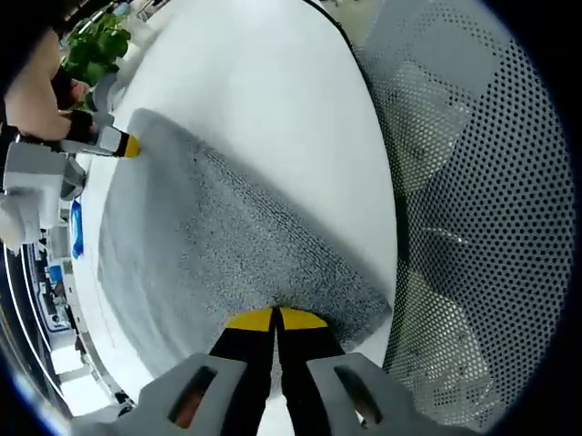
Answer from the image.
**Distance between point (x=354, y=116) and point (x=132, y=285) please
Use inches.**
11.4

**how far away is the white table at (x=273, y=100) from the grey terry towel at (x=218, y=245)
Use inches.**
4.6

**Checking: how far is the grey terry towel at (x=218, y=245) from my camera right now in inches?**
5.2

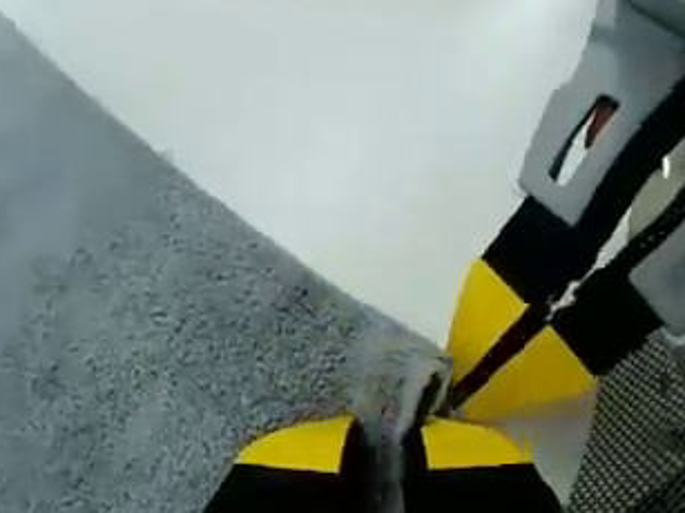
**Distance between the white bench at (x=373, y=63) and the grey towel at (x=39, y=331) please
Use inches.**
9.5

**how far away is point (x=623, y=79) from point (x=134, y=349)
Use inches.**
5.9

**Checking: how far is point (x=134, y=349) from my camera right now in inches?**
4.8

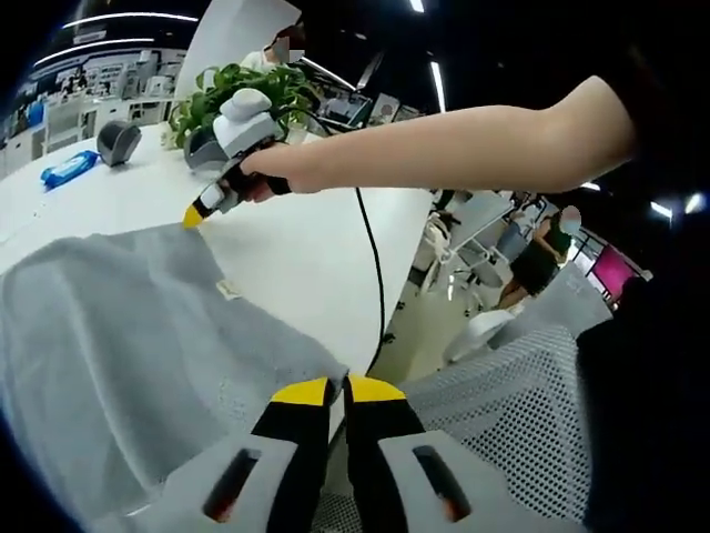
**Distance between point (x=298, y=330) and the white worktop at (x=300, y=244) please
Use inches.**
6.5

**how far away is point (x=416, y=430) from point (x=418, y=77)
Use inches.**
192.6

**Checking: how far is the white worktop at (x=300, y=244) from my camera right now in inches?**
14.4

